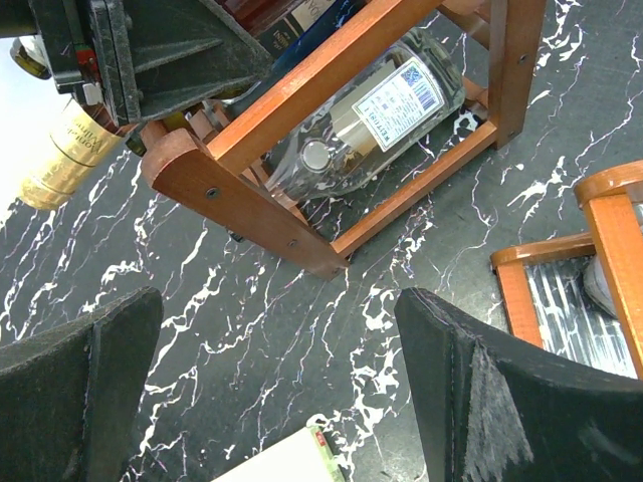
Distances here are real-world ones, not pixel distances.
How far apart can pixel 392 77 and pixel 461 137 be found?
102mm

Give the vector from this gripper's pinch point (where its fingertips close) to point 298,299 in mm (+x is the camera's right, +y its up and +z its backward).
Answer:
(-9, -41, -297)

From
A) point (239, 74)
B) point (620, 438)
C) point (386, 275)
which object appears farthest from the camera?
point (386, 275)

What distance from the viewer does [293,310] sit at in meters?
0.445

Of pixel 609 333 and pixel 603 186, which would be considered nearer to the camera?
pixel 603 186

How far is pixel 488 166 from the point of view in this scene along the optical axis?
416 millimetres

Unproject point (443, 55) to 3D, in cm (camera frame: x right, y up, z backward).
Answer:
(10.5, 16.0, -38.0)

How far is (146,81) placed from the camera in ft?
0.612

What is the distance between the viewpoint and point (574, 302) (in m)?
0.363

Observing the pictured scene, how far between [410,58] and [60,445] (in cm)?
37.8

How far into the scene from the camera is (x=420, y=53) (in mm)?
378

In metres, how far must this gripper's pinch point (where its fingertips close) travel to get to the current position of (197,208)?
0.100

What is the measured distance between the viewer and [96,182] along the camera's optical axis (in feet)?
1.919

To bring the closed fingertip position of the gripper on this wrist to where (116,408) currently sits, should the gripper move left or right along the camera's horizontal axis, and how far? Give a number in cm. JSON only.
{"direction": "left", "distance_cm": 3.9}

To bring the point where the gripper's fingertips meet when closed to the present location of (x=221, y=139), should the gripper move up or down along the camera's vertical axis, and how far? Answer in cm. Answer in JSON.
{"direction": "up", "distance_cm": 6.9}

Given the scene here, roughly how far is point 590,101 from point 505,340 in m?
0.394

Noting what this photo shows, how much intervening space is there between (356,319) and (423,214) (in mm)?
121

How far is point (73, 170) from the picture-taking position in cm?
22.6

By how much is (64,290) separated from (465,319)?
0.583 meters

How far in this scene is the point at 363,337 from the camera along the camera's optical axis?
1.361ft

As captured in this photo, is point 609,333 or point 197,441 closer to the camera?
point 609,333

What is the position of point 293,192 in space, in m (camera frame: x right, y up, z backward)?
(-0.028, 0.048, -0.431)

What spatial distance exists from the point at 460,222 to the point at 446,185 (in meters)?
0.040

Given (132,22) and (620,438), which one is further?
(132,22)

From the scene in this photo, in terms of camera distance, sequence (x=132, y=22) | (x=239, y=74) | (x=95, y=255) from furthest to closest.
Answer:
(x=95, y=255)
(x=239, y=74)
(x=132, y=22)

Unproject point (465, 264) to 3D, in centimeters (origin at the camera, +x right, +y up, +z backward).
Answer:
(13.1, -2.2, -40.1)

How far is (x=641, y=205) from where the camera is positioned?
228 mm
